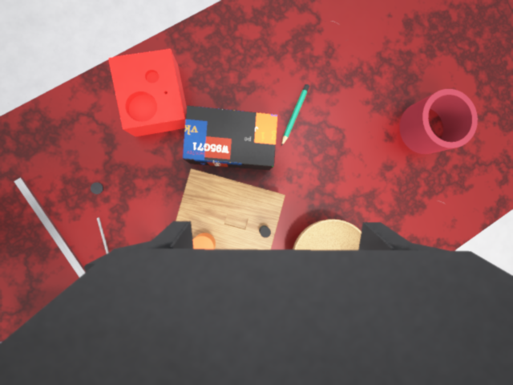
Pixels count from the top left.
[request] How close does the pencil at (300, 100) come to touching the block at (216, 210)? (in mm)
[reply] Around 81 millimeters.
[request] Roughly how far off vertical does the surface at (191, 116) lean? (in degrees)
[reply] Around 90°.
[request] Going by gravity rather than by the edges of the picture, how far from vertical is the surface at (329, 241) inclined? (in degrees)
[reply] Around 90°.
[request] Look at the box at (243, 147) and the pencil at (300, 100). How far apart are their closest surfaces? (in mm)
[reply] Around 17 millimeters.
